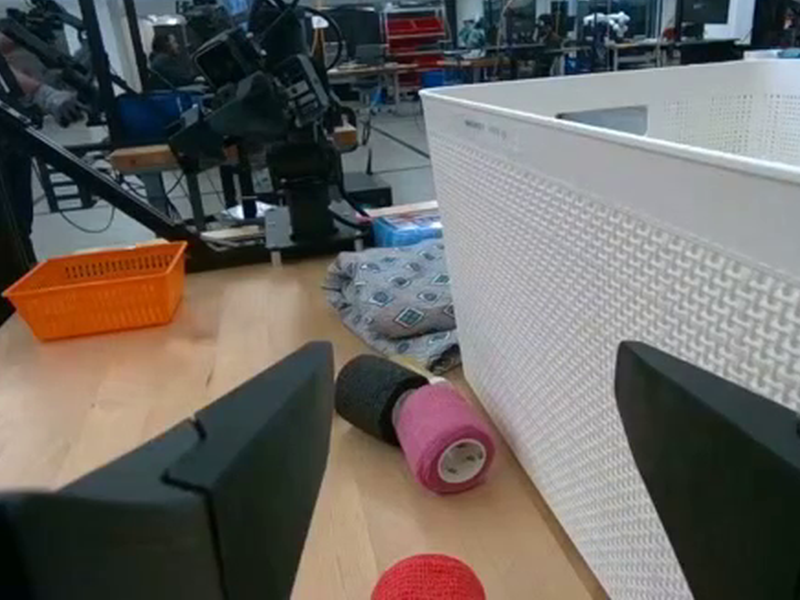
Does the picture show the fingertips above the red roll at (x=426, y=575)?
Yes.
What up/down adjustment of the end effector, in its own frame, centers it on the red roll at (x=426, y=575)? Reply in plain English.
The TCP, moving up or down in the gripper's frame to center on the red roll at (x=426, y=575), needs to go 6 inches down.
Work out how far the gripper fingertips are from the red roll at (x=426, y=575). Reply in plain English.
Right now, the red roll at (x=426, y=575) is 7 inches from the gripper tips.
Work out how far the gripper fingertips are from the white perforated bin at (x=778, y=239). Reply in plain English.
Right now, the white perforated bin at (x=778, y=239) is 3 inches from the gripper tips.
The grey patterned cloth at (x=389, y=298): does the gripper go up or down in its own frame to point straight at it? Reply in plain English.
To aim directly at the grey patterned cloth at (x=389, y=298), the end effector must shift, in its own frame, down.
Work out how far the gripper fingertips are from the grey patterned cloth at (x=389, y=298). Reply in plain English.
Right now, the grey patterned cloth at (x=389, y=298) is 16 inches from the gripper tips.
